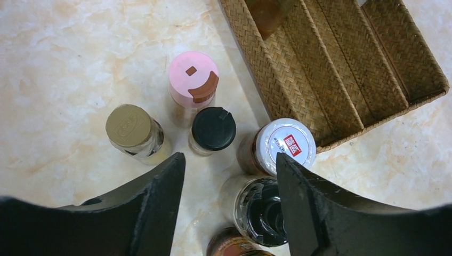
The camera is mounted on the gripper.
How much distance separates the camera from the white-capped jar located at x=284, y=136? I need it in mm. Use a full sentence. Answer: Relative to the camera, the white-capped jar located at x=284, y=136 sits at a depth of 231 mm.
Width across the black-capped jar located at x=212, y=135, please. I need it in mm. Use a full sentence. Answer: A grasp on the black-capped jar located at x=212, y=135 requires a jaw opening of about 41 mm.
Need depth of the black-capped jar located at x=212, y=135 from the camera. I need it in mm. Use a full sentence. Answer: The black-capped jar located at x=212, y=135 sits 207 mm from the camera.
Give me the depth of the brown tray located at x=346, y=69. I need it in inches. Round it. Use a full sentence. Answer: From where the picture was taken, the brown tray located at x=346, y=69 is about 15 in away.
